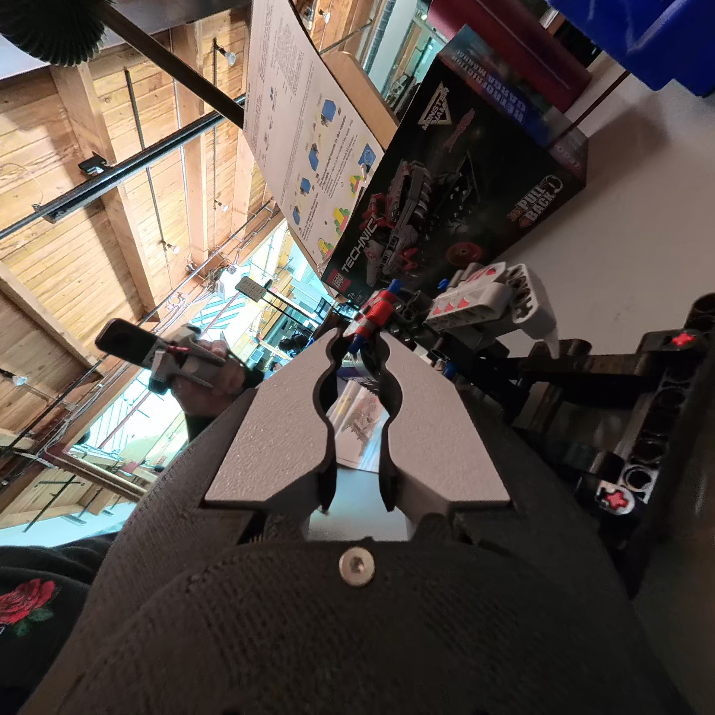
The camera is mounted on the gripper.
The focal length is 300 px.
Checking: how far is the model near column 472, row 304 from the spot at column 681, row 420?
5.9 cm
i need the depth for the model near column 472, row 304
9.2 cm
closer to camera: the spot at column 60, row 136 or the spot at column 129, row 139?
The spot at column 60, row 136
